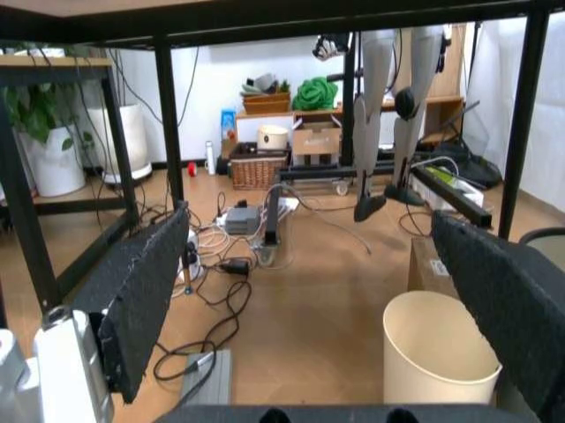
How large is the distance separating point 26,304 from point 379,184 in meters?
2.05

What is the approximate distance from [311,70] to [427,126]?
1037mm

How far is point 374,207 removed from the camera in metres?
1.21

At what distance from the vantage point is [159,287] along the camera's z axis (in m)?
0.10

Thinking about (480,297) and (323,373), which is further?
(323,373)

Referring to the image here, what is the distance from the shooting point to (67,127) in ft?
7.37

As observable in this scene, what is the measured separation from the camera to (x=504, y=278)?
8.5cm

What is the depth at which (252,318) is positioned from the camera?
107.4cm

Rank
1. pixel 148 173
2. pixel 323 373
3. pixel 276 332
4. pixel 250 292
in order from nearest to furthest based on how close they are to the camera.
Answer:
pixel 323 373 < pixel 276 332 < pixel 250 292 < pixel 148 173

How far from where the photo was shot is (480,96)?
2.01 meters

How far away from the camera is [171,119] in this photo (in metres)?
0.95

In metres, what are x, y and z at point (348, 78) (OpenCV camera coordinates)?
(0.420, -0.636, 1.794)

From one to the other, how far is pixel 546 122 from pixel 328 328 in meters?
1.47

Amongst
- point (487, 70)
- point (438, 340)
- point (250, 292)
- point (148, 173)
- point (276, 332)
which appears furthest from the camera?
point (148, 173)

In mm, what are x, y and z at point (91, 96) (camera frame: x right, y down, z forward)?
(-1608, -740, 2377)

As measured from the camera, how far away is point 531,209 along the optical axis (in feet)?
5.31

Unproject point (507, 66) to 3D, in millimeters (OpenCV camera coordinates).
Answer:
(1381, -675, 1732)

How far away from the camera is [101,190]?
7.641 feet

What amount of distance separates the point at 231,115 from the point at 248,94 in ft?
0.72

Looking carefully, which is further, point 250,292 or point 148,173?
point 148,173

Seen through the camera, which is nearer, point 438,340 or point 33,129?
point 438,340

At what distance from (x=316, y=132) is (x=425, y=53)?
1.03 metres

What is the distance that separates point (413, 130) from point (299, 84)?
4.752 feet
